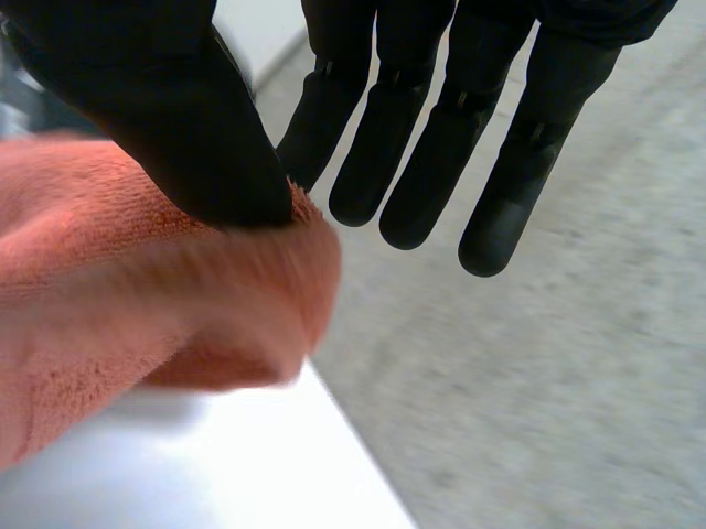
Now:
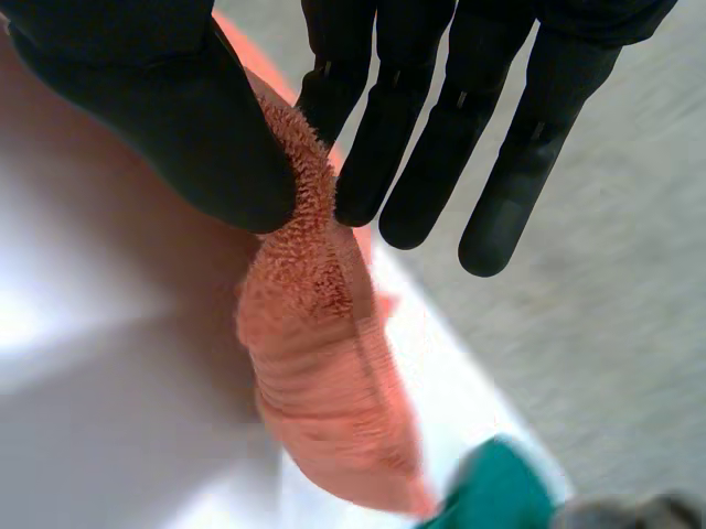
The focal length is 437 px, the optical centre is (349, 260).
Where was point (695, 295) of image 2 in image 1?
out of view
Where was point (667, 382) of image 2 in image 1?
out of view
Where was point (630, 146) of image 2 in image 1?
[674, 456]
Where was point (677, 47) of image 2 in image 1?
[700, 365]
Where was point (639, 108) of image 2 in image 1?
[675, 418]
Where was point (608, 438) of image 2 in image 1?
out of view
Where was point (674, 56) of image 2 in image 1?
[699, 373]
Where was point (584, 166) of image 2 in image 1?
[628, 471]
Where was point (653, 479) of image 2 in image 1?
out of view
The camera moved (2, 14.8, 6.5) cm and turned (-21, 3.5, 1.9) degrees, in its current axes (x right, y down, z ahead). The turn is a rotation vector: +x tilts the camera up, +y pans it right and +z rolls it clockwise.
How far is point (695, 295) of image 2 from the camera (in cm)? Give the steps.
In image 1: out of view, so can't triangulate
Estimated depth ≈ 48.0 cm
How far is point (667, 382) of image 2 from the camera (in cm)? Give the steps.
In image 1: out of view, so can't triangulate
Estimated depth ≈ 50.1 cm
